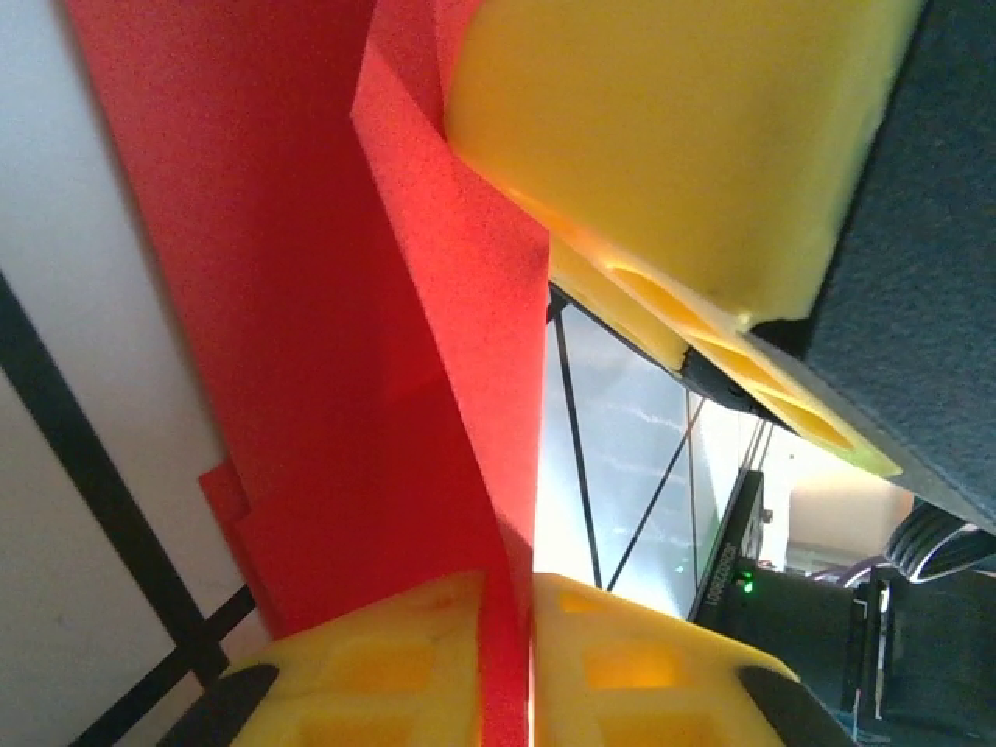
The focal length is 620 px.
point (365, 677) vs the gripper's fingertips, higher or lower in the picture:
lower
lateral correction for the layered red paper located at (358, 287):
left
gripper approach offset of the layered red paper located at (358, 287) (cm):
1
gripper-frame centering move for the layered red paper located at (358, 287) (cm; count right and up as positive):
-2, 5
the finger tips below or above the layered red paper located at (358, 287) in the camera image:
below
